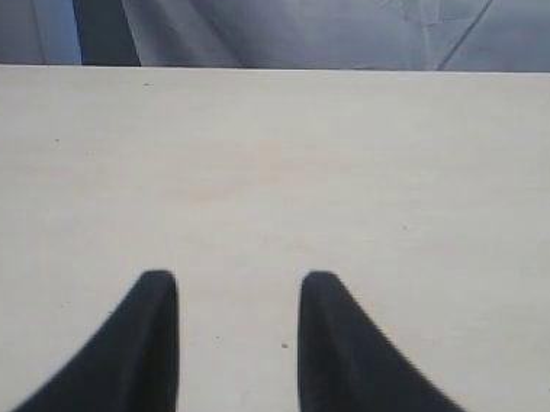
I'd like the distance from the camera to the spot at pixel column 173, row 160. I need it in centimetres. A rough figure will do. 50
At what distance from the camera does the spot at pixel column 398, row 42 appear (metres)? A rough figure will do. 0.74
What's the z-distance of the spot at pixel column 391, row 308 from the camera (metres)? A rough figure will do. 0.38
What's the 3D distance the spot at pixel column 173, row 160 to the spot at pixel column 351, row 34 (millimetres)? 323
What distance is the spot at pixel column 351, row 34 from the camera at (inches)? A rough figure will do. 29
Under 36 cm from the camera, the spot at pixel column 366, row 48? no
